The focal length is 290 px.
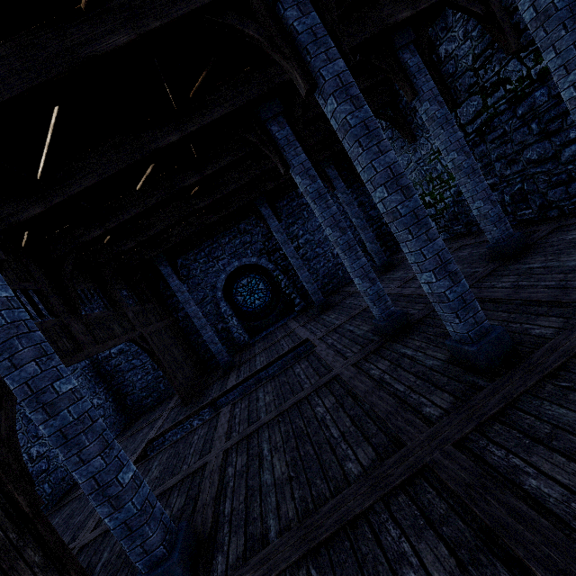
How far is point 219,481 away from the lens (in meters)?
4.73

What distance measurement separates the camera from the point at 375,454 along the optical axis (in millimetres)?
3432

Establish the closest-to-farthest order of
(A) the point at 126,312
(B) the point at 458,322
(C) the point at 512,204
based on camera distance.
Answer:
1. (B) the point at 458,322
2. (C) the point at 512,204
3. (A) the point at 126,312

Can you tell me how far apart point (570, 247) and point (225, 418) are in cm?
803

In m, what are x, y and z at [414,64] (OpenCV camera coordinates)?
(2.69, -4.76, 6.13)

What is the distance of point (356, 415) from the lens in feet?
14.1

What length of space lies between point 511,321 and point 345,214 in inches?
460

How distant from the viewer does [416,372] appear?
4477 mm

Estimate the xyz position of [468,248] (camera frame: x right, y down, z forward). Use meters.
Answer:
(5.52, -1.20, 8.81)

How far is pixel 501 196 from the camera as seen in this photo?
8.38 meters

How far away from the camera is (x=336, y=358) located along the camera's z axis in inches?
262

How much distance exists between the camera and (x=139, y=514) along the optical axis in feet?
10.4

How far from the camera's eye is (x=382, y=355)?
5.57m

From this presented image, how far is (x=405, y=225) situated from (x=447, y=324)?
1.48 m

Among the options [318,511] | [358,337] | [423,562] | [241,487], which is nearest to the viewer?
[423,562]

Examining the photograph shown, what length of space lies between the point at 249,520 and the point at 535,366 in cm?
384

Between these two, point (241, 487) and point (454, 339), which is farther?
point (241, 487)

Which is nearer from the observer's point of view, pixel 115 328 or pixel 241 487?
pixel 241 487

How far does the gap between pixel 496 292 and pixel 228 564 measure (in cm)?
576

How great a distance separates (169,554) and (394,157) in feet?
17.3

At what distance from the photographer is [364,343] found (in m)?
6.62

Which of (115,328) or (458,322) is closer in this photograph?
(458,322)

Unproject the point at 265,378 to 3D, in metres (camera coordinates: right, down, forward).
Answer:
(-0.75, 2.97, 9.45)
